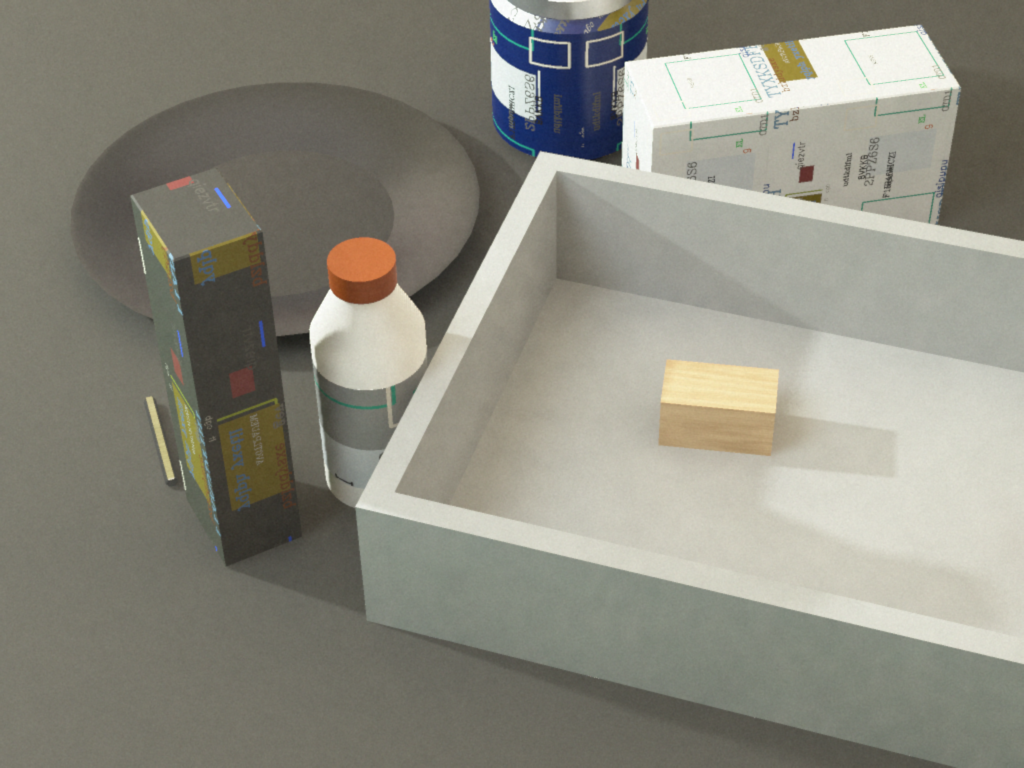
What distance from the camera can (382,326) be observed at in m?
0.871

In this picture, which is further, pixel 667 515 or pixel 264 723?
pixel 667 515

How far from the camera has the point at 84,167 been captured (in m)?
1.136

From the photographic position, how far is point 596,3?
1.058 m

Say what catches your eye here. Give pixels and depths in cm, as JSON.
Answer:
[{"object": "box", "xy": [802, 120], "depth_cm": 101.8}]

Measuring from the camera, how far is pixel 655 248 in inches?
40.11

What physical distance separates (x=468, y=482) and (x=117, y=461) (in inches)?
6.79

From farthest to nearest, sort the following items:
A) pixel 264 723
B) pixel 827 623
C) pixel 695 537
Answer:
pixel 695 537
pixel 264 723
pixel 827 623

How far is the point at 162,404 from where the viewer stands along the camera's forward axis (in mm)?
993

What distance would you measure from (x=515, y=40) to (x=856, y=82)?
187 millimetres

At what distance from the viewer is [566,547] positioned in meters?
0.820

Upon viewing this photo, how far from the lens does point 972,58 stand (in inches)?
47.33

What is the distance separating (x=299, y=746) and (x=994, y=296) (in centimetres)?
40.3

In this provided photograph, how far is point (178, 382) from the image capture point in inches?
33.99

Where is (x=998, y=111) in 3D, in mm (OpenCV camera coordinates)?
(285, -160, 1163)

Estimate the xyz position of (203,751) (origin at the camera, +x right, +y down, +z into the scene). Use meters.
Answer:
(-0.131, 0.156, 0.840)

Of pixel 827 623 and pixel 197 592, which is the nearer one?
pixel 827 623

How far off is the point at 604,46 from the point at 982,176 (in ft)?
0.752
